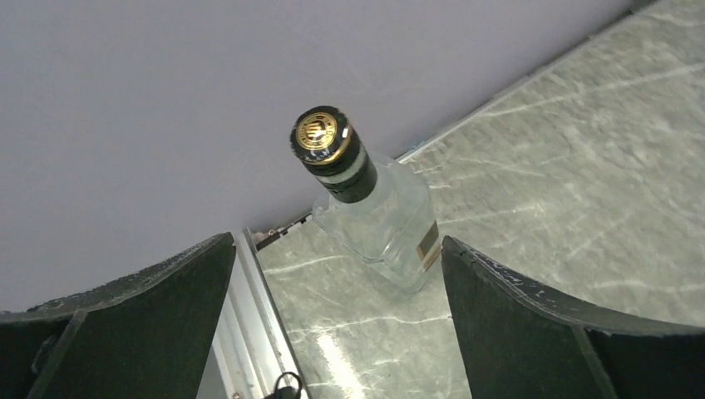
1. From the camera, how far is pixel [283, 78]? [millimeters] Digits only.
303
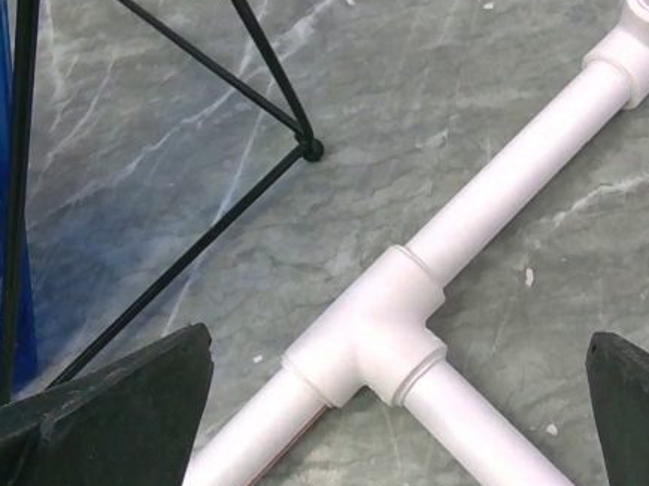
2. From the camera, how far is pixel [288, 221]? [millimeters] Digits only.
325
